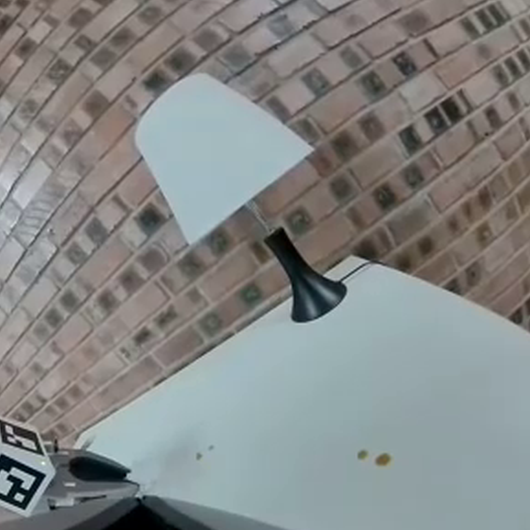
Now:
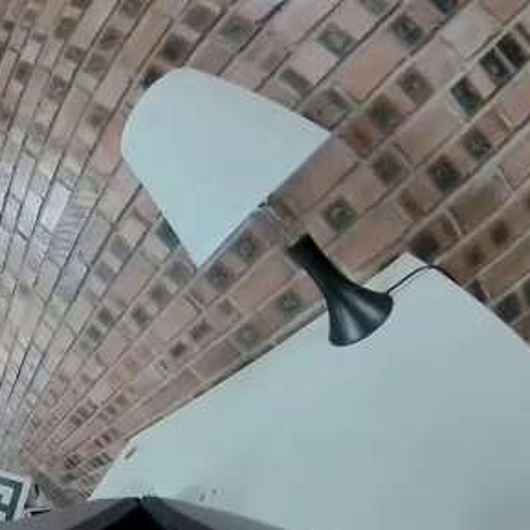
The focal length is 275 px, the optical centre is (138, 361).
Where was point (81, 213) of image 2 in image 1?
[60, 192]
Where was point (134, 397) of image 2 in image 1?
[90, 387]
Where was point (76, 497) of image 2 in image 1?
hidden
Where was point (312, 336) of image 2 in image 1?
[276, 319]
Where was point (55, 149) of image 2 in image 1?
[44, 127]
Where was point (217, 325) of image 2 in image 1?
[183, 312]
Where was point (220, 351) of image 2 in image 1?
[184, 338]
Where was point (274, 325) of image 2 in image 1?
[235, 314]
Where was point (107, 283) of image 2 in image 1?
[76, 265]
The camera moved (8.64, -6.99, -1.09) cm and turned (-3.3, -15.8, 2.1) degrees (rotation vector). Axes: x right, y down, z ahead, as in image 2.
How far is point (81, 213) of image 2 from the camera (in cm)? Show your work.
In image 1: (60, 192)
Lens distortion: too large to triangulate
Depth ≈ 53.8 cm
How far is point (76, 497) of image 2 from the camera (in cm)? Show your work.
In image 1: hidden, so can't triangulate
Depth ≈ 146.3 cm
